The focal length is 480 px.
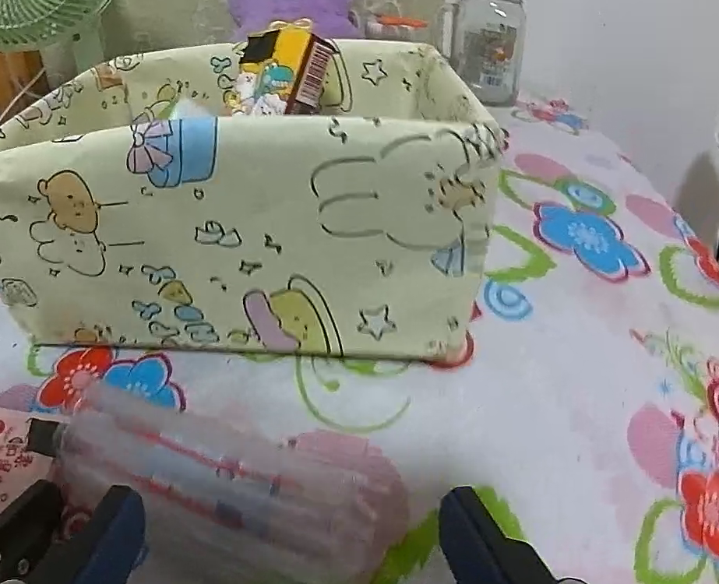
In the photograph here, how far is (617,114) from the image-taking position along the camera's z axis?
24.07 inches

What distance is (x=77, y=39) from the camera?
1.396 feet

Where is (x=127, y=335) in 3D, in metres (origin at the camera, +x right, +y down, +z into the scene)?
(-0.093, 0.016, 0.178)

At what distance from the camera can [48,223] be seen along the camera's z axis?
139 mm

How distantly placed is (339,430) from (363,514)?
0.115ft

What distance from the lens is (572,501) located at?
0.146 meters

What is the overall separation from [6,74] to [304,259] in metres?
0.660

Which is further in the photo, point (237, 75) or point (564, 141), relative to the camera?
point (564, 141)

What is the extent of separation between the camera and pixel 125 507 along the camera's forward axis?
89 millimetres

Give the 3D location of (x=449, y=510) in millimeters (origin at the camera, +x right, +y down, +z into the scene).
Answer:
(23, 51, 104)

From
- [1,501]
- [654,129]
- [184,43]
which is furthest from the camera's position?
[654,129]

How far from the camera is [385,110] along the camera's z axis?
10.28 inches

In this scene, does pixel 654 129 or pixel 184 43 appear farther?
pixel 654 129

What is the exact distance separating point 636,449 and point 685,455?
0.028 m

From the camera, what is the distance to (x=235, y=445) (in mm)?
140

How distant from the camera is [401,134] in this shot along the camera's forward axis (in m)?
0.128

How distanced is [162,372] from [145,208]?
74mm

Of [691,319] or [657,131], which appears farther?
[657,131]

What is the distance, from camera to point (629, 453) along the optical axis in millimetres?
162

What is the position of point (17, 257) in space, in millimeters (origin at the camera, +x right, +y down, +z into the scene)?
(-125, -18, 146)

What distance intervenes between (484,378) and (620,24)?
24.70 inches

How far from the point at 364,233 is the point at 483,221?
0.037 metres

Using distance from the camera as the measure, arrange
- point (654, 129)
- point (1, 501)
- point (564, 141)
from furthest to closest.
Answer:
point (654, 129) > point (564, 141) > point (1, 501)
